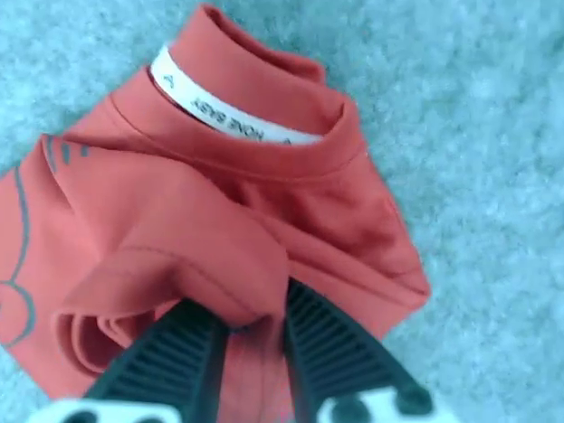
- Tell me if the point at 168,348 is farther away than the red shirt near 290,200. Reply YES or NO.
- NO
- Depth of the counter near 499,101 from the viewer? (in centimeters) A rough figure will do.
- It's 15 cm away.
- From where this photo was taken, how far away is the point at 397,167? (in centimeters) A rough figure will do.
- That's 16 cm.
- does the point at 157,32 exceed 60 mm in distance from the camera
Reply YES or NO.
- YES
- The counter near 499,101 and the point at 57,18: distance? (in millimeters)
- Roughly 169 mm.
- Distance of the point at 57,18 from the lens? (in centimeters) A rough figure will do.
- It's 15 cm away.
